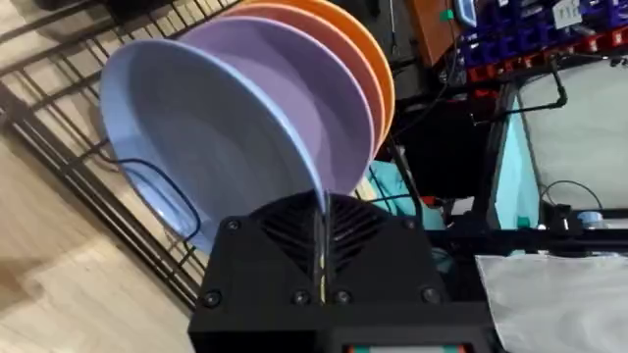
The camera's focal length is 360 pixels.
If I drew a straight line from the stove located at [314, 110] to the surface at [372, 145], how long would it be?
This image doesn't seem to have a stove in it.
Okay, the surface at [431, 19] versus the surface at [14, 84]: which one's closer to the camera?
The surface at [14, 84].
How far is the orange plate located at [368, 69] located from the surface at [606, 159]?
Around 3.071 m.
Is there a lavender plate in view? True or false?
True.
